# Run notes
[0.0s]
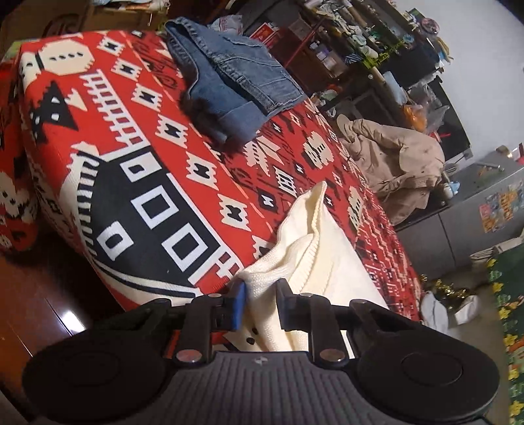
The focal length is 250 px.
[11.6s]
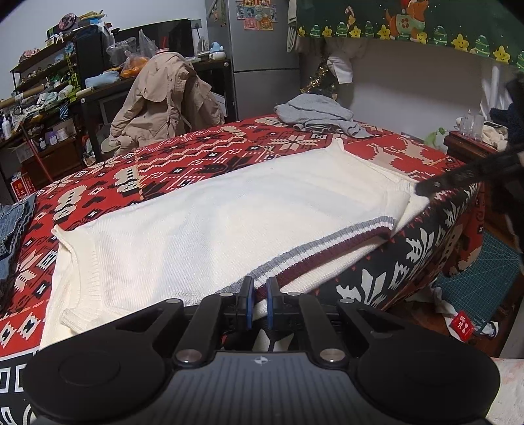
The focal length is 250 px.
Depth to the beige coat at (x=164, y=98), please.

0.816 m

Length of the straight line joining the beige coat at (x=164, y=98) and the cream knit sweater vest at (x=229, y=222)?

0.859 m

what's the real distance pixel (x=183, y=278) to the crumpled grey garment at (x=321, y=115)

0.485 m

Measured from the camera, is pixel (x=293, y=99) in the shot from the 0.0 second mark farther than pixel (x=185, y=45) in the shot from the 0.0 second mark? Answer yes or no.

Yes

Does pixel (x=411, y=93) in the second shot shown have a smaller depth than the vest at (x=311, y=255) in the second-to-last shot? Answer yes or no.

No

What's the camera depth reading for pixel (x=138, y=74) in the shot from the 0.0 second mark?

0.179 m

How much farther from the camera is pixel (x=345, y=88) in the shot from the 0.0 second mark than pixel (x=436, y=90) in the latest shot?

0.542 m

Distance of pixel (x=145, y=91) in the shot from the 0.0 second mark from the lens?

0.178 m

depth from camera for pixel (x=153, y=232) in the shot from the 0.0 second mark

0.143 m

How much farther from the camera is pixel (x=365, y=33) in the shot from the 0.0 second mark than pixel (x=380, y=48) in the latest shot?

0.336 m

